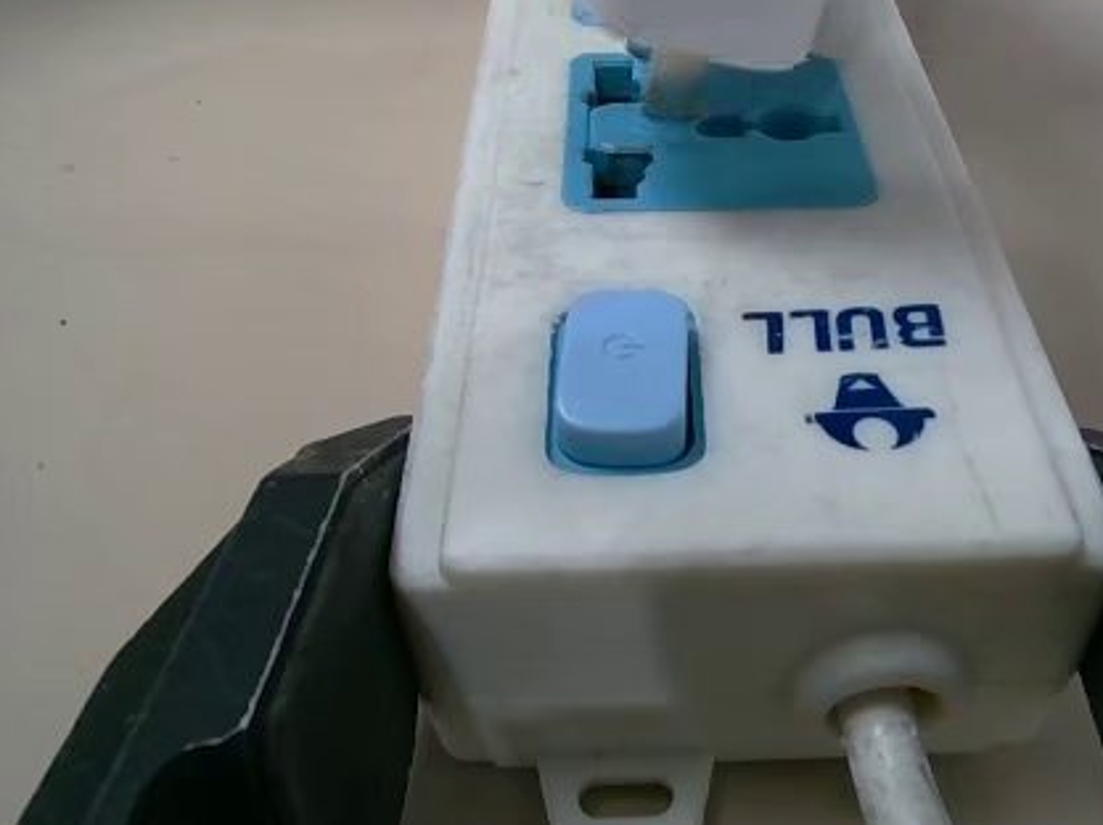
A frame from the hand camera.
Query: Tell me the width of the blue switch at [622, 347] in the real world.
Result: 1.1 centimeters
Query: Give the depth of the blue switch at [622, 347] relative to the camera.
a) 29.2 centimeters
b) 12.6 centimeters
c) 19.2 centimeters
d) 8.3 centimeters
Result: d)
